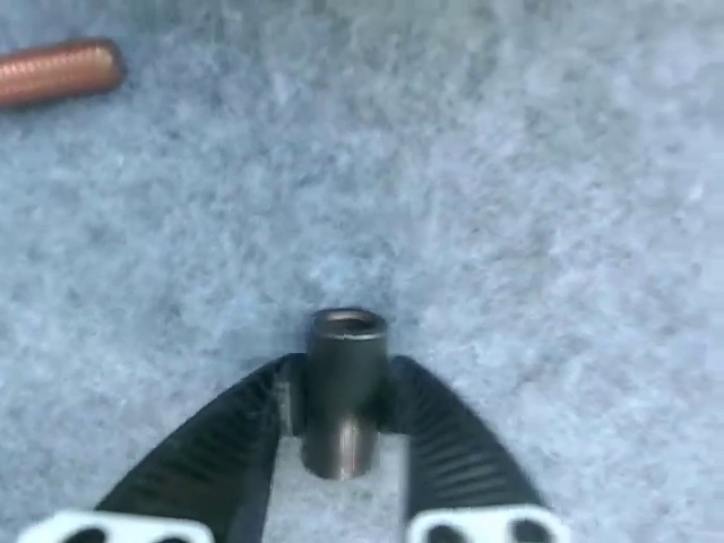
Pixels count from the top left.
### Looking at this photo, what's the depth of the sleeve at pixel column 342, row 341? [centimeters] No need to be exact.
It's roughly 11 centimeters from the lens.

### How far away from the viewer does the spot at column 66, row 268 sit? [centimeters] No need to be exact.
Maybe 12 centimeters.

### does the camera sit more than 6 centimeters from the spot at column 617, row 373
Answer yes or no.
Yes.

### What distance separates the spot at column 246, row 391 from the camera? [centimeters] No need to be exact.
The depth is 11 centimeters.

